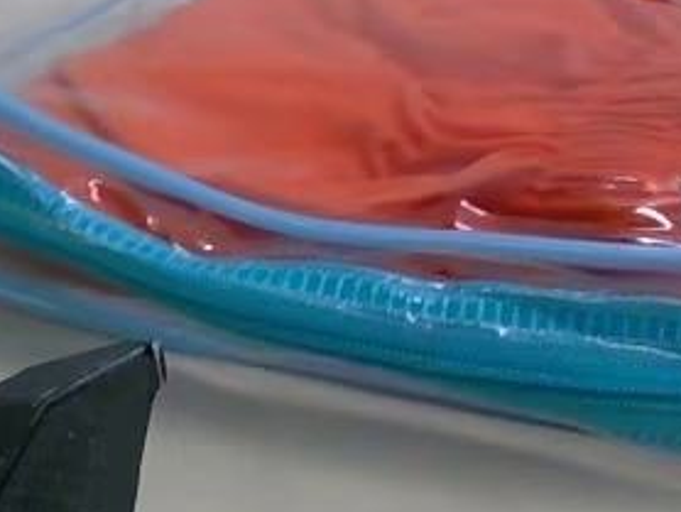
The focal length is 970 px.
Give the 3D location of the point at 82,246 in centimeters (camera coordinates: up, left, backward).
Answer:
(0.1, 3.8, -14.8)

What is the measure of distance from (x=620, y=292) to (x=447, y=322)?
2.5 cm

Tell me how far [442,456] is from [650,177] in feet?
0.184

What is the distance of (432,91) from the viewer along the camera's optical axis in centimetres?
18.8

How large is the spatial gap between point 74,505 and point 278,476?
0.073m

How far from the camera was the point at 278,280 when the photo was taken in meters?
0.139

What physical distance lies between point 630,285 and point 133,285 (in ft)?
0.240

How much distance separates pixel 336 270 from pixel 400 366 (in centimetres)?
1.7

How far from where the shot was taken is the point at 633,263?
0.441 ft

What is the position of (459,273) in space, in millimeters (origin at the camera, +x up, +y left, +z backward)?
(-3, -17, -139)

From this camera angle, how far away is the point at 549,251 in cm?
13.7

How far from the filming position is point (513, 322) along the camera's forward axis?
0.133 m

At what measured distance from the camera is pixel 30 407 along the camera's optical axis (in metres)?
0.073

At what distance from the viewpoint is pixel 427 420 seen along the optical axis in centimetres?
15.9

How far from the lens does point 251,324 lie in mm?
143

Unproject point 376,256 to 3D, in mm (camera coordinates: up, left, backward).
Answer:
(0, -5, -142)

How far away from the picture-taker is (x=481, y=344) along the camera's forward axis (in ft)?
0.437
